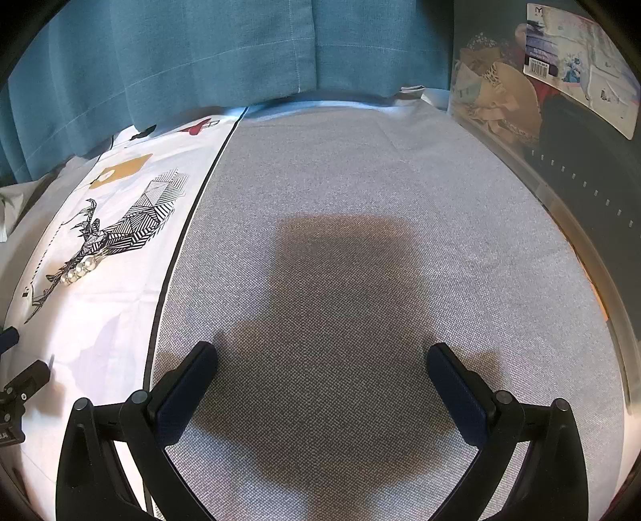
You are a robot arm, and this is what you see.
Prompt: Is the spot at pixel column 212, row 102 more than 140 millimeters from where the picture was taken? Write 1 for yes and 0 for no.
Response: 1

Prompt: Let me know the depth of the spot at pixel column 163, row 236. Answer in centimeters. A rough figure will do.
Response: 16 centimeters

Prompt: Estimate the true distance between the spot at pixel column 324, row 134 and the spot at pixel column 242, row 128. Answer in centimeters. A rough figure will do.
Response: 12 centimeters

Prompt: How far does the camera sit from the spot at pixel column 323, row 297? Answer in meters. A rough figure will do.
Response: 0.13 meters

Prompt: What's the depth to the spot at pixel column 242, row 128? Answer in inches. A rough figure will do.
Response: 11 inches

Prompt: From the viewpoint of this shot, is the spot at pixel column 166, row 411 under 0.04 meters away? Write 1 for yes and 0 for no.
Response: 0

